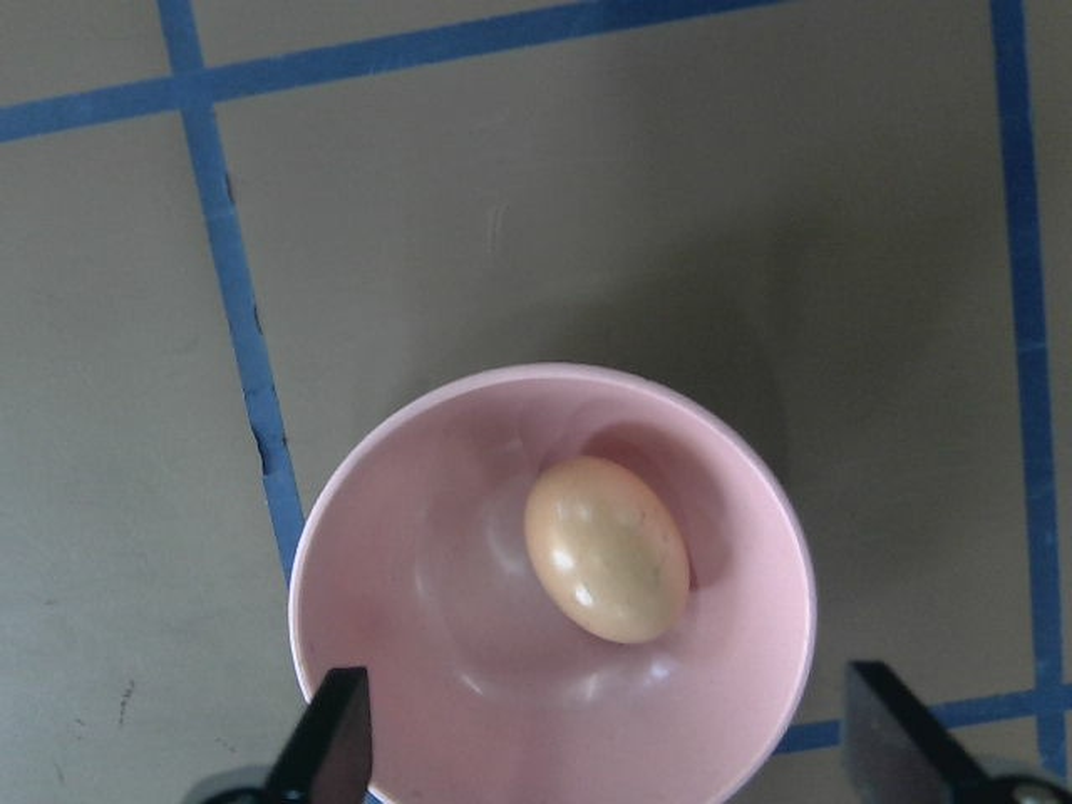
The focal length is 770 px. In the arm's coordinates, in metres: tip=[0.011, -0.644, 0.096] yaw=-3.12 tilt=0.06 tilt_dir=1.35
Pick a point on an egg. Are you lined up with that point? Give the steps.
Egg: at (607, 550)
Spot straight below the gripper: (588, 582)
Gap right in the image ≈ 0.005 m
Gap up in the image ≈ 0.009 m
Image right, in the arm's axes = (cos(yaw), sin(yaw)) = (cos(-3.12), sin(-3.12)) = (-1.000, -0.022)
Image up, in the arm's axes = (-sin(yaw), cos(yaw)) = (0.022, -1.000)
Move = gap right · image right + gap up · image up = 0.005 · (-1.000, -0.022) + 0.009 · (0.022, -1.000) = (-0.005, -0.009) m
New position = tip + move = (0.011, -0.644) + (-0.005, -0.009) = (0.006, -0.653) m
Distance to move = √((-0.005)² + (-0.009)²) = 0.010 m
Lined up (within 0.02 m)? 0.010 < 0.02, so yes
